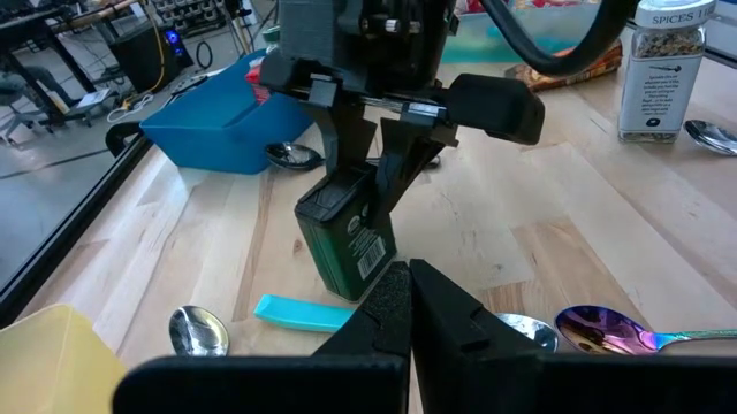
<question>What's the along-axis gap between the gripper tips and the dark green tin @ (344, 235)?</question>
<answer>115 millimeters</answer>
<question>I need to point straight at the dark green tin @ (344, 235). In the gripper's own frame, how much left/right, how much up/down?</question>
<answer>left: 27 millimeters; down: 37 millimeters</answer>
